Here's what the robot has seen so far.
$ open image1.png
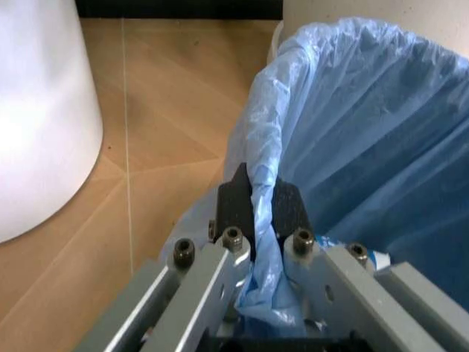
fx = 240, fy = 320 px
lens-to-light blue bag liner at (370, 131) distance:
0.193 metres
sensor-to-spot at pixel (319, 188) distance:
0.224 metres
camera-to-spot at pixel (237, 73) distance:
0.703 metres
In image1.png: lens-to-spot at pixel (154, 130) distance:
0.554 metres
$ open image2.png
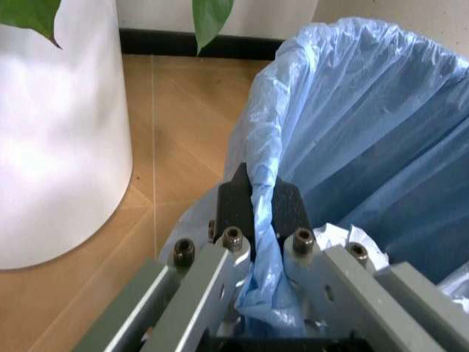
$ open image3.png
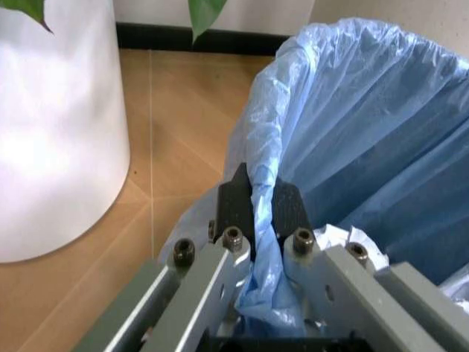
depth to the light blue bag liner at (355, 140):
0.199 metres
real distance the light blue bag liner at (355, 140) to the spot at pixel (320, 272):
0.146 metres
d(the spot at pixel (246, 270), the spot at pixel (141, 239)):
0.432 metres
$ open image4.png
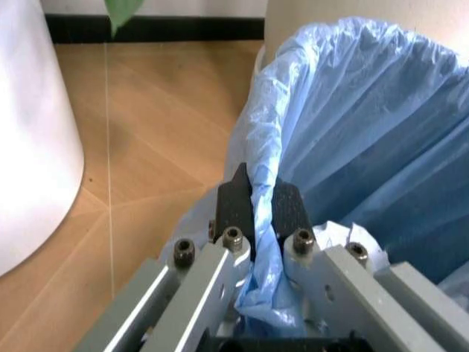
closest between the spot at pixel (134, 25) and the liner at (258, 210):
The liner at (258, 210)
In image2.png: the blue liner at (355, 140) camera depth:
0.199 metres
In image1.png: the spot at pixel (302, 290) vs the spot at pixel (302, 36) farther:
The spot at pixel (302, 36)
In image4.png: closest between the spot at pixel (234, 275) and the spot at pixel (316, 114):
The spot at pixel (234, 275)
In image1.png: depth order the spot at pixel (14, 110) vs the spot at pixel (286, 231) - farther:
The spot at pixel (14, 110)
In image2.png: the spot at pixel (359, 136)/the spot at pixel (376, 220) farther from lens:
The spot at pixel (376, 220)
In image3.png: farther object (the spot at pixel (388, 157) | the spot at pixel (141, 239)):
The spot at pixel (141, 239)
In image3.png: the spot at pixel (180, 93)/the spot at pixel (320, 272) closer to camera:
The spot at pixel (320, 272)
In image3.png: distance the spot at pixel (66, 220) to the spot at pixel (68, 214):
0.010 metres
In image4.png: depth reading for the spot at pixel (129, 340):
0.064 metres
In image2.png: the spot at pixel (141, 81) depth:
0.709 metres
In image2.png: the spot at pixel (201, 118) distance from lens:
0.682 metres
